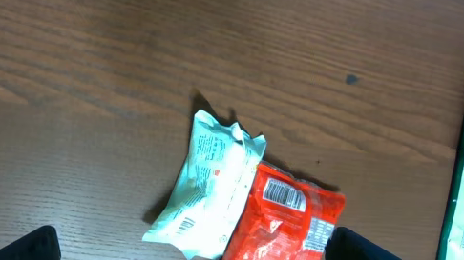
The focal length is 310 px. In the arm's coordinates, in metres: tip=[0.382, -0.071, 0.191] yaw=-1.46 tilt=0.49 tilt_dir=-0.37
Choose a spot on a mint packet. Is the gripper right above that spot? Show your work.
Mint packet: pixel (216, 187)
Going straight down, the gripper lands at: (137, 165)
Offset right in the picture: about 0.066 m
Offset up in the picture: about -0.017 m
Picture right, in the arm's axes = (cos(yaw), sin(yaw)) = (cos(-1.46), sin(-1.46)) = (0.111, -0.994)
Picture up, in the arm's axes = (-sin(yaw), cos(yaw)) = (0.994, 0.111)
Move = offset right * picture right + offset up * picture up = 0.066 * (0.111, -0.994) + (-0.017) * (0.994, 0.111) = (-0.010, -0.067) m
Target = tip + move = (0.382, -0.071) + (-0.010, -0.067) = (0.372, -0.138) m
Distance to move = sqrt((-0.010)^2 + (-0.067)^2) = 0.068 m
Lined up (within 0.02 m)? 0.068 >= 0.02, so no
